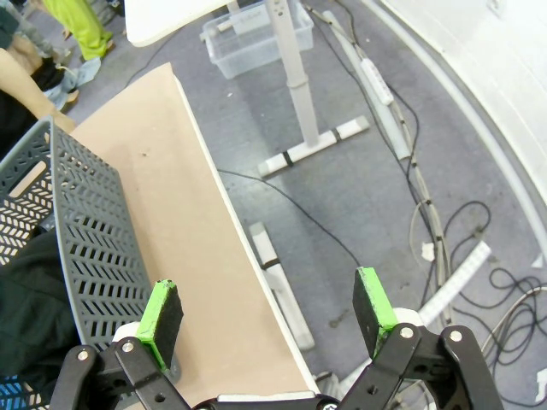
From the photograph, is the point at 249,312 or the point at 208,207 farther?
the point at 208,207

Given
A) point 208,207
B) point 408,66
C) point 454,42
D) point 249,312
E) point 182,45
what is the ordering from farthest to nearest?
point 182,45, point 408,66, point 454,42, point 208,207, point 249,312

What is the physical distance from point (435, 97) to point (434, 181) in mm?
412

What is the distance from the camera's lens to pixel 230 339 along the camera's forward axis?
28.0 cm

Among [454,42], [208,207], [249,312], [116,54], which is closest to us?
[249,312]

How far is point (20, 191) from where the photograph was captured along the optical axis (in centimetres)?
42.6

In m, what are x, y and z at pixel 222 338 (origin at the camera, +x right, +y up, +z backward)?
(-0.048, -0.121, -0.282)

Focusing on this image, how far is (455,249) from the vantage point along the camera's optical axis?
103.4 cm

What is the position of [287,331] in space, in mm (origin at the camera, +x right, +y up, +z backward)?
(14, -110, -275)

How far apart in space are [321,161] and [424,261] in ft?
1.86

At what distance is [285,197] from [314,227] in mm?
172

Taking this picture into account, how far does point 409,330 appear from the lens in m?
0.09

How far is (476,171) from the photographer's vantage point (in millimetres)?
1082

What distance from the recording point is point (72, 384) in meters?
0.07

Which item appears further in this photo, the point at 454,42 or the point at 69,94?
the point at 69,94

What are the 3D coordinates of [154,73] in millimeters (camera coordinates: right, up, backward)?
(-173, 203, -402)

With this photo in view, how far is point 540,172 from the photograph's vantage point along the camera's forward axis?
0.88m

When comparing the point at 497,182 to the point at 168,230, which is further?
the point at 497,182

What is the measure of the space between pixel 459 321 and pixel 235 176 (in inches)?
42.47

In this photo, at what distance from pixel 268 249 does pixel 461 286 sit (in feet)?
2.46

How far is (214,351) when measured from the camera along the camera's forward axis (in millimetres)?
281

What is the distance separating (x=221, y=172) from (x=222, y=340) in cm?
111.6

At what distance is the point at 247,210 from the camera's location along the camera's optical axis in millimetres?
1269
